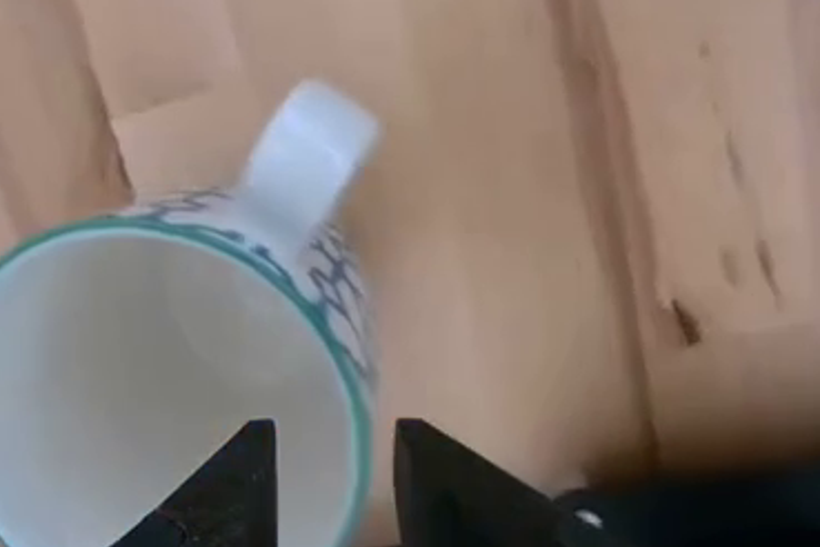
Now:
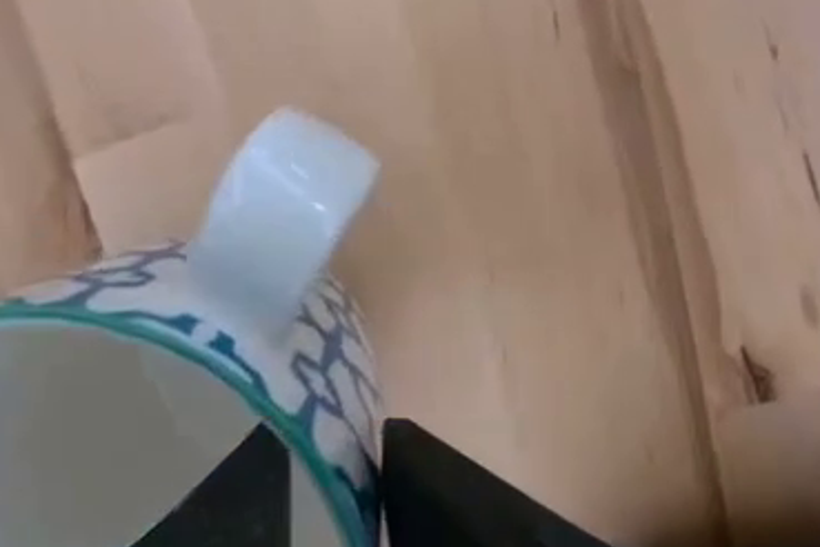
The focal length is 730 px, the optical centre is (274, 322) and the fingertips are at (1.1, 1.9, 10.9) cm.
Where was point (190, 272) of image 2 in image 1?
[232, 202]
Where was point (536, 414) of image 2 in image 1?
[499, 349]
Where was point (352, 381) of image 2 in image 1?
[353, 297]
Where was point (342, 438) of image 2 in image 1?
[348, 332]
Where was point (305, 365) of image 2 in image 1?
[319, 276]
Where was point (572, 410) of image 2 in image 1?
[529, 347]
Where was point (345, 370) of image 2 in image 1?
[348, 288]
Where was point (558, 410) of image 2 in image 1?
[518, 347]
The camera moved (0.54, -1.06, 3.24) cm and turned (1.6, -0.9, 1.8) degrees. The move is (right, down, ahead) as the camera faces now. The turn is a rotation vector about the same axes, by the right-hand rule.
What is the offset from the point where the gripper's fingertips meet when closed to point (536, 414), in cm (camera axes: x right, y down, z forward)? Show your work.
Match in image 1: (499, 349)
Lens distortion: small
Corrected for the turn = (499, 349) rotated by (-1.6, 0.9, -1.8) degrees = (513, 362)
Disparity in y = 362 - 414 = -52 px
Pixels from centre = 362 - 322 = 40 px
Depth = (focal length · move down - pixels from centre · move ahead) / disparity = (730 · (-1.06) - 40 · 3.24) / (-52) = (-773.8 - 129.6) / (-52) = -903.4 / (-52) = 17.4 cm
Right of the camera = (x - centre x) · depth / focal length = (536 - 274) · 17.4 / 730 = 6.2 cm
Down from the camera = (y - centre y) · depth / focal length = (414 - 322) · 17.4 / 730 = 2.2 cm
From the fingertips = (right, down, depth) - fingertips = (6.2, 2.2, 17.4) - (1.1, 1.9, 10.9) = (5.1, 0.3, 6.5) cm
Between the fingers? no
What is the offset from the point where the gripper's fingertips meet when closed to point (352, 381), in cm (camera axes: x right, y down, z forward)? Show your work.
Match in image 1: (353, 297)
Lens distortion: small
Corrected for the turn = (353, 297) rotated by (-1.6, 0.9, -1.8) degrees = (364, 315)
Disparity in y = 315 - 381 = -66 px
Pixels from centre = 315 - 322 = -7 px
Depth = (focal length · move down - pixels from centre · move ahead) / disparity = (730 · (-1.06) - (-7) · 3.24) / (-66) = (-773.8 - (-22.68)) / (-66) = -751.12 / (-66) = 11.4 cm
Right of the camera = (x - centre x) · depth / focal length = (352 - 274) · 11.4 / 730 = 1.2 cm
Down from the camera = (y - centre y) · depth / focal length = (381 - 322) · 11.4 / 730 = 0.9 cm
From the fingertips = (right, down, depth) - fingertips = (1.2, 0.9, 11.4) - (1.1, 1.9, 10.9) = (0.1, -1.0, 0.5) cm
Between the fingers? maybe
